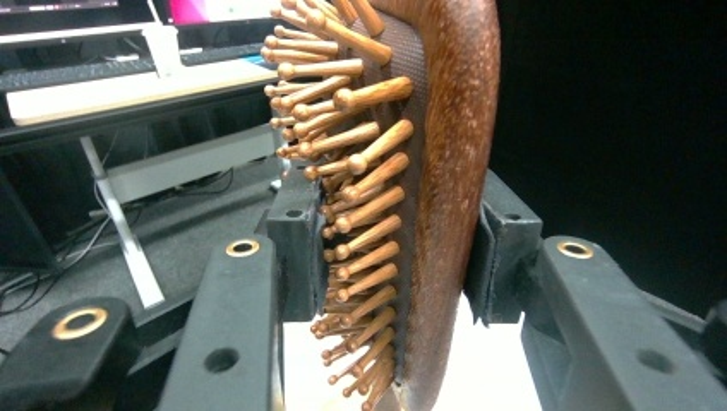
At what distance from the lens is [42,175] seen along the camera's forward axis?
1.485 meters

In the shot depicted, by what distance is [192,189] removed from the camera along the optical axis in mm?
2034

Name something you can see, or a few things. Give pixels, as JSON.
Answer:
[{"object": "hairbrush", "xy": [446, 172]}]

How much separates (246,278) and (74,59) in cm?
157.5

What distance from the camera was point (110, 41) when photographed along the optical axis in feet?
4.171

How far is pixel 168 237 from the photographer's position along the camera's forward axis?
1672mm

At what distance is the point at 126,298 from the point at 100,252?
36.8 cm

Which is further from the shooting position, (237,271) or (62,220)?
(62,220)

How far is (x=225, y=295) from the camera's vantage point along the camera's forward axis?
6.3cm

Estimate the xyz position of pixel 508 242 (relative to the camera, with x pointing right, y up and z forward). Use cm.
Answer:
(3.1, -0.8, 8.0)

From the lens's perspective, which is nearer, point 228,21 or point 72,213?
point 228,21

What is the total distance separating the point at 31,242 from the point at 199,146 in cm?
66.5

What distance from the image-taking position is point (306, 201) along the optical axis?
87mm

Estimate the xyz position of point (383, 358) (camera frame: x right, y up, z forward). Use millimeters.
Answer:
(6, -45, 108)

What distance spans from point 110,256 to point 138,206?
1.257 feet

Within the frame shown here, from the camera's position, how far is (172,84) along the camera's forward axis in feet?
3.445

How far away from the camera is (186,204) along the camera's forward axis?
190.0 centimetres

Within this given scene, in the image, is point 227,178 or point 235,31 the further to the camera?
point 227,178
